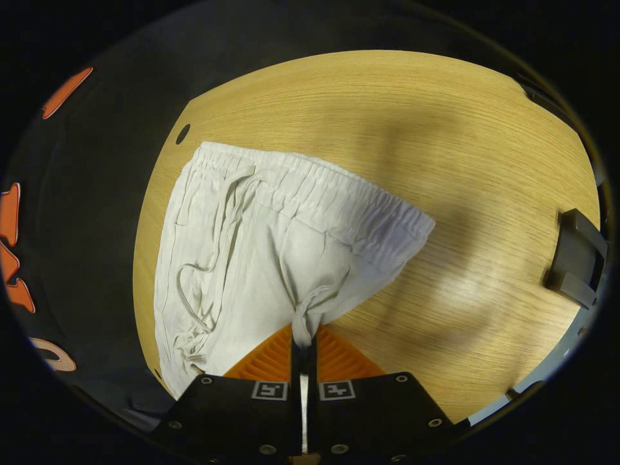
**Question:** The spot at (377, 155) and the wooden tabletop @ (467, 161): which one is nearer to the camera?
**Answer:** the wooden tabletop @ (467, 161)

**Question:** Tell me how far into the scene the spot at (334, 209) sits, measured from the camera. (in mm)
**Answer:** ~139 mm

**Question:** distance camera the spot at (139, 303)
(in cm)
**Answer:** ~40.0 cm

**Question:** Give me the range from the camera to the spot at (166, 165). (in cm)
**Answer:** ~36.3 cm

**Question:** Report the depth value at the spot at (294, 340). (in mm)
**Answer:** ~112 mm

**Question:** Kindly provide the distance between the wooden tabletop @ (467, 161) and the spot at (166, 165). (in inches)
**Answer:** ~20.3 in

